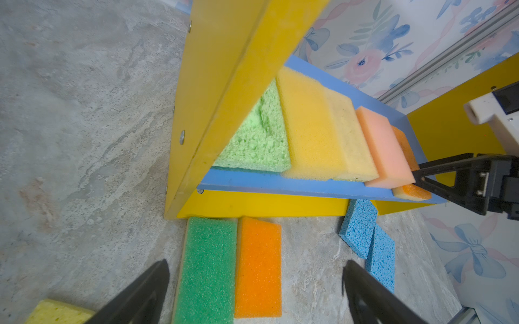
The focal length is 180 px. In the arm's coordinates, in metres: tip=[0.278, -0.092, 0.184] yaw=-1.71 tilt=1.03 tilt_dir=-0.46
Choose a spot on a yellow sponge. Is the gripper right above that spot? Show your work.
Yellow sponge: at (53, 312)
Going straight down, the gripper lands at: (192, 270)
Gap right in the image ≈ -0.113 m
Gap up in the image ≈ -0.029 m
Image right, in the arm's axes = (cos(yaw), sin(yaw)) = (cos(-1.71), sin(-1.71)) = (-0.139, -0.990)
Image up, in the arm's axes = (-sin(yaw), cos(yaw)) = (0.990, -0.139)
Move = gap right × image right + gap up × image up = -0.113 × (-0.139, -0.990) + (-0.029) × (0.990, -0.139) = (-0.013, 0.116) m
Goal = tip + move = (0.278, -0.092) + (-0.013, 0.116) = (0.265, 0.024) m
Distance to move = √((-0.013)² + 0.116²) = 0.117 m
Lined up (within 0.02 m)? 0.117 ≥ 0.02, so no
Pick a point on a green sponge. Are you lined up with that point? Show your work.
Green sponge: at (204, 298)
Going straight down, the gripper lands at: (192, 270)
Gap right in the image ≈ 0.018 m
Gap up in the image ≈ -0.027 m
Image right, in the arm's axes = (cos(yaw), sin(yaw)) = (cos(-1.71), sin(-1.71)) = (-0.139, -0.990)
Image up, in the arm's axes = (-sin(yaw), cos(yaw)) = (0.990, -0.139)
Move = gap right × image right + gap up × image up = 0.018 × (-0.139, -0.990) + (-0.027) × (0.990, -0.139) = (-0.029, -0.014) m
Goal = tip + move = (0.278, -0.092) + (-0.029, -0.014) = (0.249, -0.106) m
Distance to move = √((-0.029)² + (-0.014)²) = 0.032 m
Lined up (within 0.02 m)? 0.032 ≥ 0.02, so no
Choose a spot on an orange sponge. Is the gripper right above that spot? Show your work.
Orange sponge: at (258, 251)
Going straight down, the gripper lands at: (192, 270)
Gap right in the image ≈ 0.090 m
Gap up in the image ≈ 0.022 m
Image right, in the arm's axes = (cos(yaw), sin(yaw)) = (cos(-1.71), sin(-1.71)) = (-0.139, -0.990)
Image up, in the arm's axes = (-sin(yaw), cos(yaw)) = (0.990, -0.139)
Move = gap right × image right + gap up × image up = 0.090 × (-0.139, -0.990) + 0.022 × (0.990, -0.139) = (0.009, -0.092) m
Goal = tip + move = (0.278, -0.092) + (0.009, -0.092) = (0.287, -0.184) m
Distance to move = √(0.009² + (-0.092)²) = 0.092 m
Lined up (within 0.02 m)? 0.092 ≥ 0.02, so no
